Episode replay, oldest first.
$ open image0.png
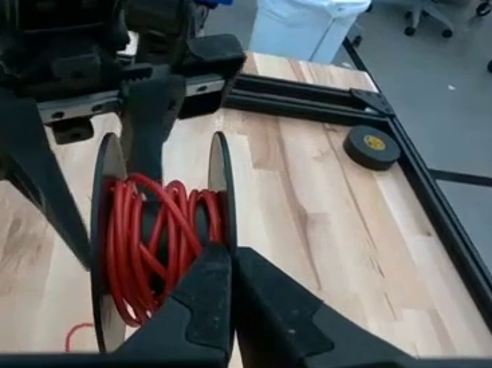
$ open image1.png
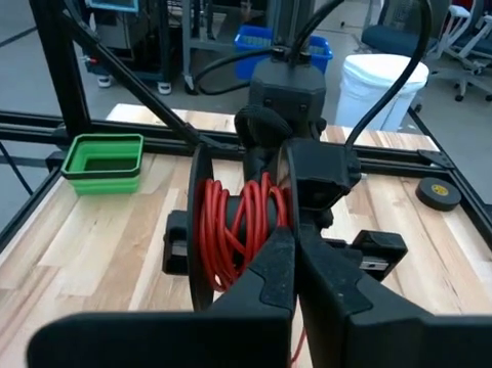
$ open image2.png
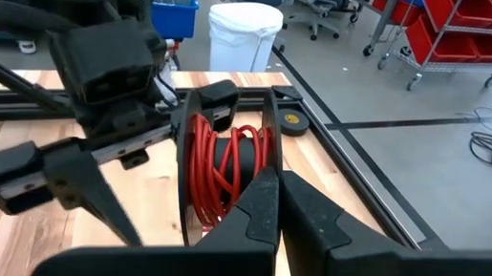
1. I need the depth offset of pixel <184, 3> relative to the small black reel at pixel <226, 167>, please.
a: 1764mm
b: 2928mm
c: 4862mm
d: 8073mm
a
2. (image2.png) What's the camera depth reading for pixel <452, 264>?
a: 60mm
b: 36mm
b
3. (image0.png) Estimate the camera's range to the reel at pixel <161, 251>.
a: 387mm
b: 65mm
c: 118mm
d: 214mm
c
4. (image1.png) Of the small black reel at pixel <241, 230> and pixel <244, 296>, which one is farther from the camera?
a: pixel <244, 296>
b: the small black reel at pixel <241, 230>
b
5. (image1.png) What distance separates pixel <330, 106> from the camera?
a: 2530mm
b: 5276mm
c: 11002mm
a
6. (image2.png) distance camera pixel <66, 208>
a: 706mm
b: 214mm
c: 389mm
b
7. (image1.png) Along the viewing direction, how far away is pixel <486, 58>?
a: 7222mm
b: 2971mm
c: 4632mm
b
